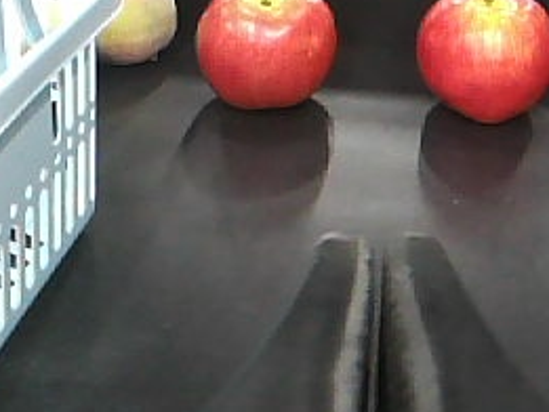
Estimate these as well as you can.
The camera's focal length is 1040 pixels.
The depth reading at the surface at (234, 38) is 0.692 metres.
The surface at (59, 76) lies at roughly 0.524 metres from the camera.
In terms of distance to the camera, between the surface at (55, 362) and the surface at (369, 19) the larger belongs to the surface at (369, 19).
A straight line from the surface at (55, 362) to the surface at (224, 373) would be 0.080 metres long.
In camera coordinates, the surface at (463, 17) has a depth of 0.690 metres.
